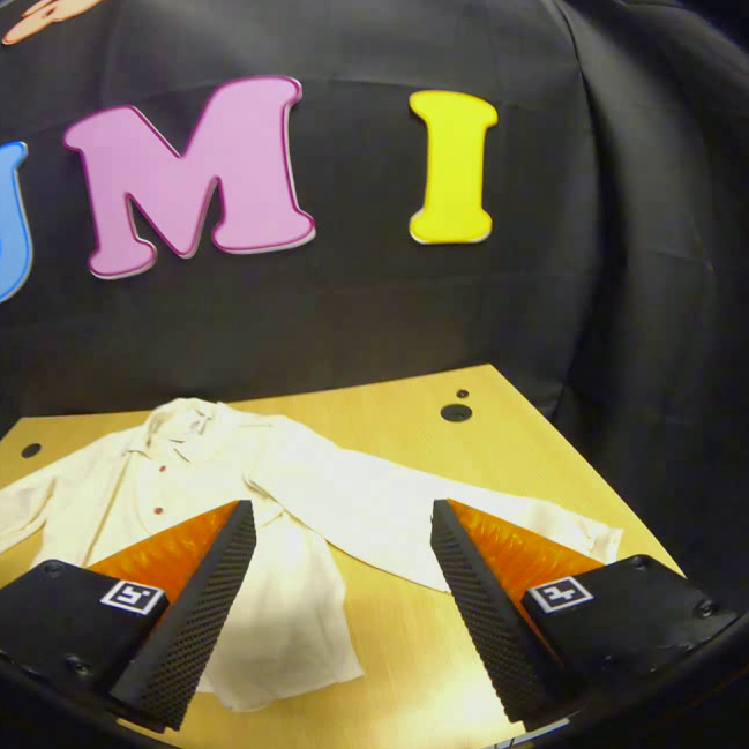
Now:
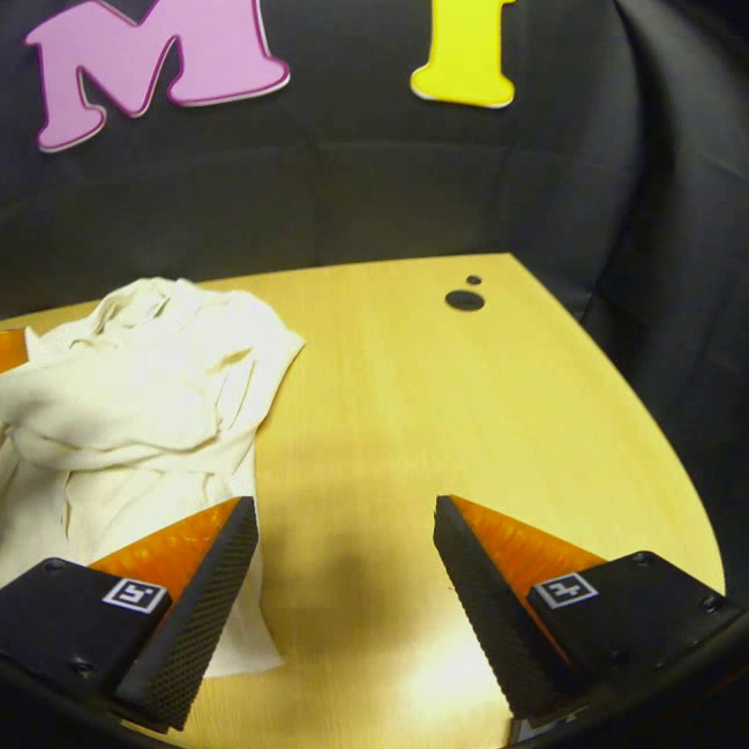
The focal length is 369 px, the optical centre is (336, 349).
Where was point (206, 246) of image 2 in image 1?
[236, 373]
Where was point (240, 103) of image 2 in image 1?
[274, 253]
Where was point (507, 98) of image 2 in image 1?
[486, 231]
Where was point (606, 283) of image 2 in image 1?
[574, 376]
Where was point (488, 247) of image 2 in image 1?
[472, 361]
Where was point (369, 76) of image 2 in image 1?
[376, 220]
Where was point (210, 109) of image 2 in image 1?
[248, 256]
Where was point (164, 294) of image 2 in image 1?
[203, 413]
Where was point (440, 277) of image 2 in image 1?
[435, 393]
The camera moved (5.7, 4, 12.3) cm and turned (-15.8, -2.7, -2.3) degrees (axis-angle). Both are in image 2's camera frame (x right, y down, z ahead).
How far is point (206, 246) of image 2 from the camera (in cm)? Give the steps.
Same point in image 1: (236, 373)
Lens distortion: too large to triangulate
Estimated depth ≈ 53.2 cm
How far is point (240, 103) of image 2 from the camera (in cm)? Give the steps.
Same point in image 1: (274, 253)
Lens distortion: too large to triangulate
Estimated depth ≈ 35.3 cm
